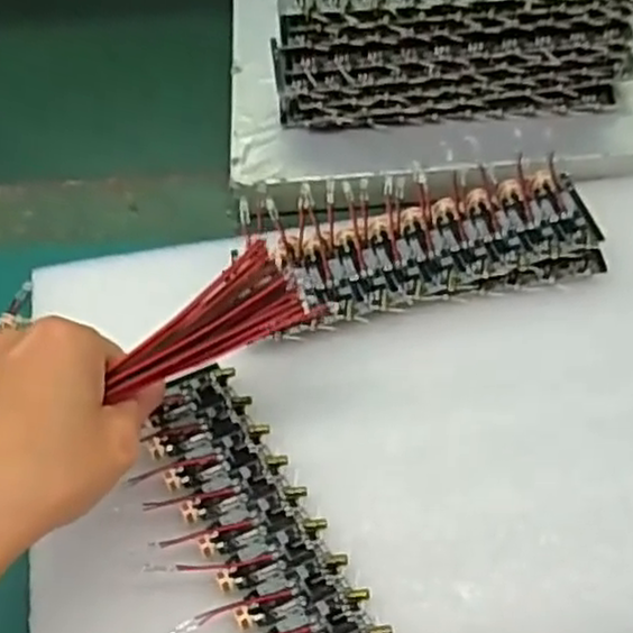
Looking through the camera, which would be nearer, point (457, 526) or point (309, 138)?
point (457, 526)

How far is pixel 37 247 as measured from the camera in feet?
1.364

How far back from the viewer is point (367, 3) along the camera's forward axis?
1.323 ft

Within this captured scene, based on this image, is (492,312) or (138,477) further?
(492,312)

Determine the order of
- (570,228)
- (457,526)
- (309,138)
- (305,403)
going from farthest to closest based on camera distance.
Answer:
(309,138) > (570,228) > (305,403) > (457,526)

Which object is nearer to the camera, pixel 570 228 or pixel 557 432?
pixel 557 432

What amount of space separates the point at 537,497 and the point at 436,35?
0.730 ft

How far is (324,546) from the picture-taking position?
0.296 metres

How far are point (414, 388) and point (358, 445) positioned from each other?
0.036 m

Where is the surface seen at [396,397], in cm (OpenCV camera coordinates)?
(3.3, 3.5, 33.7)

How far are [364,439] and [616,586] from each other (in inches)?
4.32

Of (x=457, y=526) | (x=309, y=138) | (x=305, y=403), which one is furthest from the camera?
(x=309, y=138)

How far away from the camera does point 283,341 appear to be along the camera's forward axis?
1.147 ft

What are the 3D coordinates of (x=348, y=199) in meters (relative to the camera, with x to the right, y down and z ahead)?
(0.015, -0.052, 0.390)

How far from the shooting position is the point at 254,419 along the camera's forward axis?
1.086ft

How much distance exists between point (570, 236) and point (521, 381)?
0.073 meters

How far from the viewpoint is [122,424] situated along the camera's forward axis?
266mm

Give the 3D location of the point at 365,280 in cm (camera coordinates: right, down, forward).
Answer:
(2.1, -1.5, 36.5)

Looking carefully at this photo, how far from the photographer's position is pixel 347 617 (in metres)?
0.279

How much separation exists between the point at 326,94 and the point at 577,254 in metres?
0.141

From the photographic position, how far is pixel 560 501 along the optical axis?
0.310 metres

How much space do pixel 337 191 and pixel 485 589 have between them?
0.195 meters

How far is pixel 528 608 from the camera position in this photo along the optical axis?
282 millimetres
